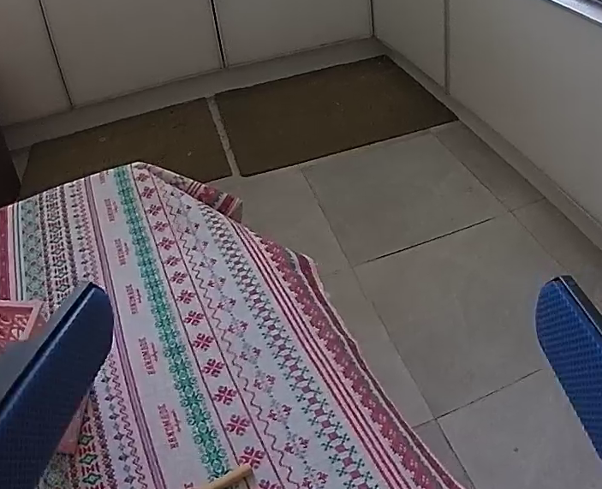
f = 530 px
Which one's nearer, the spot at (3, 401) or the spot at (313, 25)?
spot at (3, 401)
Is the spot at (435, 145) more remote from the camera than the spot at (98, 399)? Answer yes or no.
yes
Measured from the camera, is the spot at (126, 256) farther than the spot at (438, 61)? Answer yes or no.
no
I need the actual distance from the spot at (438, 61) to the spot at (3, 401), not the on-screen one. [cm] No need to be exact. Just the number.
105
